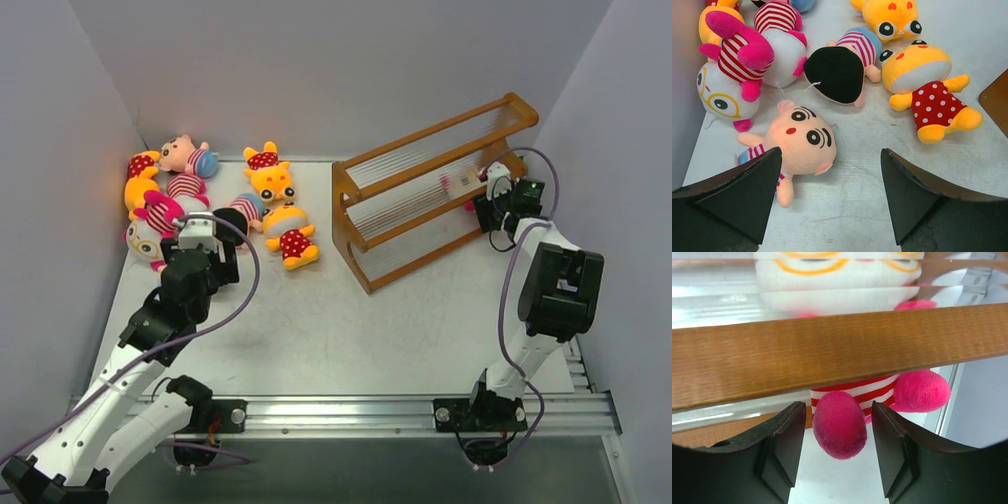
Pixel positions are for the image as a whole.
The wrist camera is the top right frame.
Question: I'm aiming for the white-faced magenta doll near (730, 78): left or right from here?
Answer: left

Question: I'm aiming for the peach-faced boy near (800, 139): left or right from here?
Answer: left

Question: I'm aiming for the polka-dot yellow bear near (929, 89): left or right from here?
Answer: right

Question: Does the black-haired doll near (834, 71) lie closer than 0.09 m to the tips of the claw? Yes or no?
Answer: No

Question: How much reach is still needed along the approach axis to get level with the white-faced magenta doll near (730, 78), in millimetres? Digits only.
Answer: 190

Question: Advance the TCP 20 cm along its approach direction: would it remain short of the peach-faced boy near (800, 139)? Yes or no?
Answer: No

